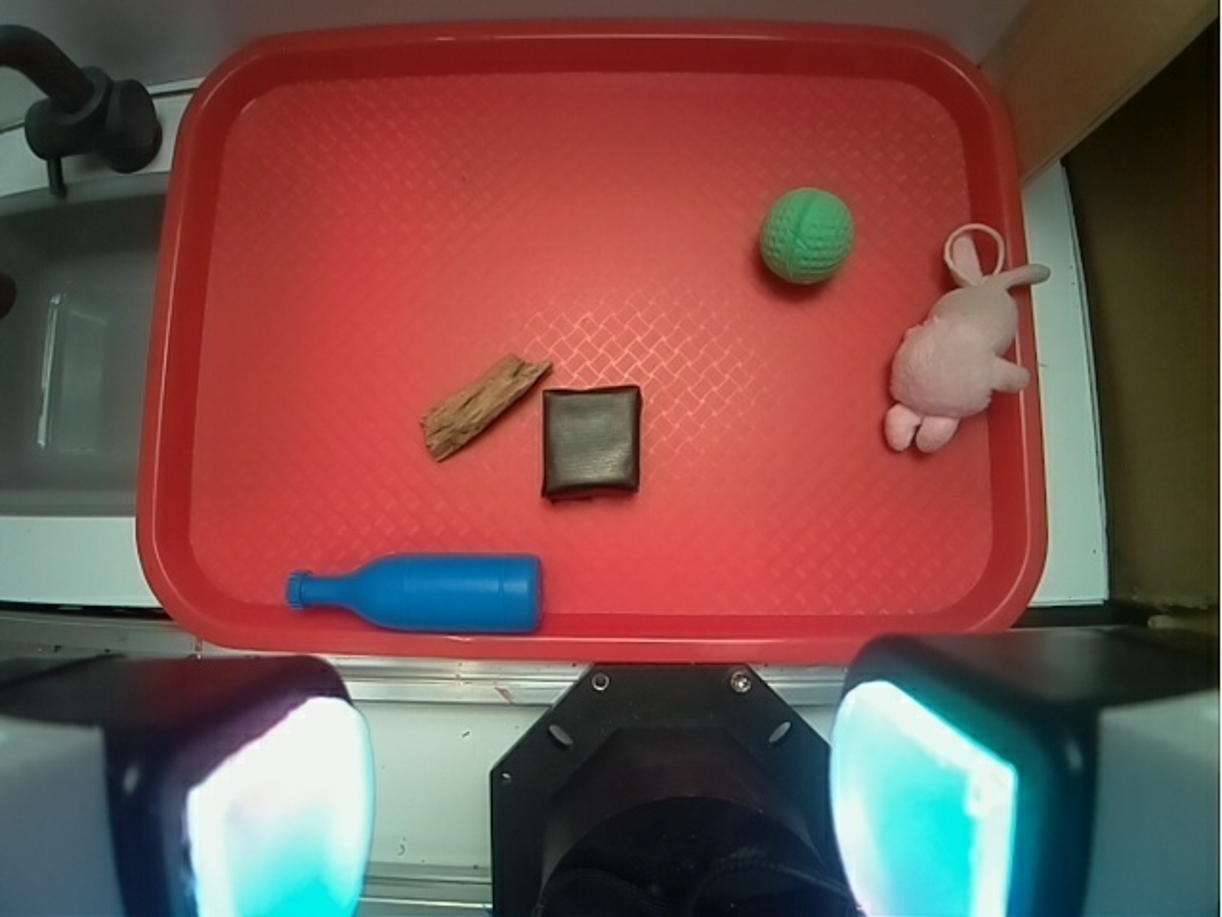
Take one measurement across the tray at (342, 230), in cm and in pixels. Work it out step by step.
True span ≈ 41.3 cm
Edges: (153, 344), (1033, 344)
Span in the image = 1033 - 153 = 880 px
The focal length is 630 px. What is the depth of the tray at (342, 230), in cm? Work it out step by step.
Depth = focal length · true span / span in the image = 630 · 41.3 / 880 = 29.6 cm
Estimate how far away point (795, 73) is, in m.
0.313
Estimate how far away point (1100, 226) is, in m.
0.284
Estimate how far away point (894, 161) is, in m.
0.306
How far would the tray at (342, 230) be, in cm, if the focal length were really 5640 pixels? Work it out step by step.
Depth = focal length · true span / span in the image = 5640 · 41.3 / 880 = 264.7 cm
